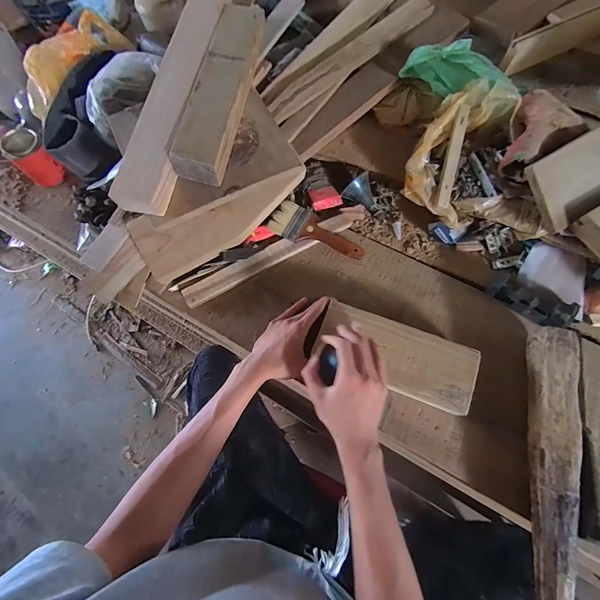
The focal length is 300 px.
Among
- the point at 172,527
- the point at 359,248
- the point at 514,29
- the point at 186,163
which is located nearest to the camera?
the point at 172,527

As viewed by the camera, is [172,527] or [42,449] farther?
[42,449]

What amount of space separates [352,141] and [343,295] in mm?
331

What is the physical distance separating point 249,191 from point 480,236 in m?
0.440

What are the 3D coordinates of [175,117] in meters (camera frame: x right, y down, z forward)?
(-0.194, -0.283, 0.465)

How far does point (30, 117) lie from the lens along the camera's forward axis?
663 millimetres

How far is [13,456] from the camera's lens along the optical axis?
1013 millimetres

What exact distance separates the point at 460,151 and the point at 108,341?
1275 mm

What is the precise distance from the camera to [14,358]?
113.1 cm

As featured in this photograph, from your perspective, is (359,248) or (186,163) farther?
(359,248)

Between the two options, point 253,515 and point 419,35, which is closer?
point 253,515

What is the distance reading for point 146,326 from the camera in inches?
46.11

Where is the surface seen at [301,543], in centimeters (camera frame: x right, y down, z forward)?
(0.3, 37.9, 46.5)

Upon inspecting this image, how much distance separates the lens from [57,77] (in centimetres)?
60.5

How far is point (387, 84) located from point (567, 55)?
40.1 cm

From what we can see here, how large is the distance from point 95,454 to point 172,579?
91.3cm

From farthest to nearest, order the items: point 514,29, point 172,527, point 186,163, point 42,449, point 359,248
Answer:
point 42,449 → point 514,29 → point 359,248 → point 186,163 → point 172,527

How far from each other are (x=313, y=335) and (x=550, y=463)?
355 millimetres

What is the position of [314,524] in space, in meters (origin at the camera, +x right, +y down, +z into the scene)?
(0.024, 0.363, 0.483)

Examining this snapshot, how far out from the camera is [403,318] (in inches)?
20.73

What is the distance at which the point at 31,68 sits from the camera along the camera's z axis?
575 millimetres

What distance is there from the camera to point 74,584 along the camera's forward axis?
24.7 centimetres

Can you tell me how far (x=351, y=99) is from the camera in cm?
61.3
